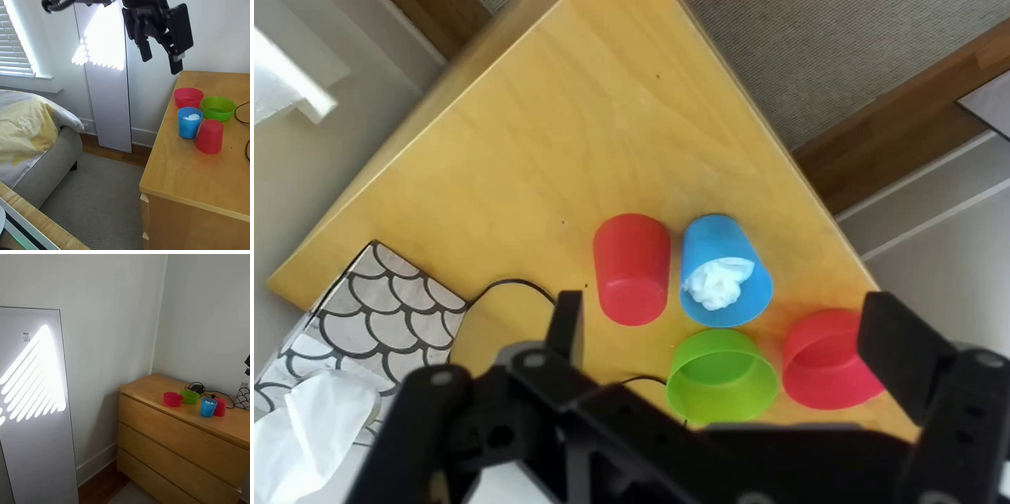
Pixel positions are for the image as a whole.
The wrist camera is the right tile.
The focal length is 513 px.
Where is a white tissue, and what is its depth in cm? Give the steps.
Position in the image: (321, 424)
Edges: (283, 398), (341, 461)
Size in pixels = sqrt((341 - 283)^2 + (461 - 398)^2) = 86 px
Real size ≈ 6.3 cm
Distance = focal length * real size / size in pixels = 513 * 6.3 / 86 = 37.6 cm
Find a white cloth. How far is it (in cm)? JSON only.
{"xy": [718, 284], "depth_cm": 44.7}
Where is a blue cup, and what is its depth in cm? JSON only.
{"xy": [713, 234], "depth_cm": 43.3}
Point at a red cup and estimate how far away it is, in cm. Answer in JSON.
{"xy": [633, 255], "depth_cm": 43.0}
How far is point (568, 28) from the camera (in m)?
0.382
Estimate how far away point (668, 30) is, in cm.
38.3
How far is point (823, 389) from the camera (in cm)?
56.9
